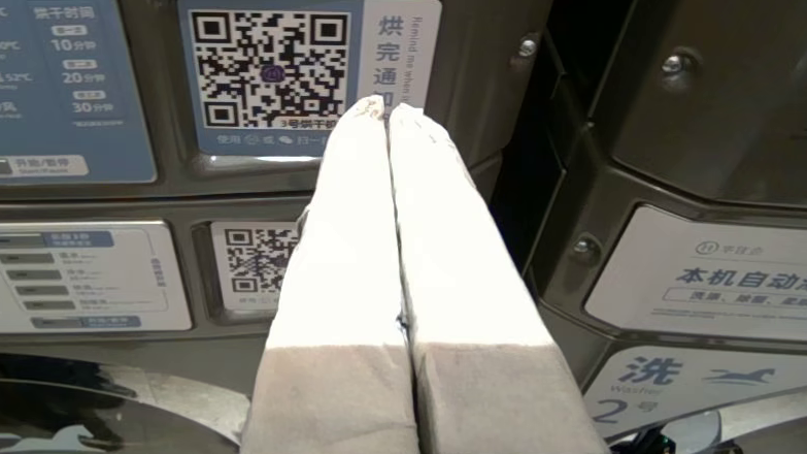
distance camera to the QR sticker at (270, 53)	266 mm
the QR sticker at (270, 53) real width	60 mm
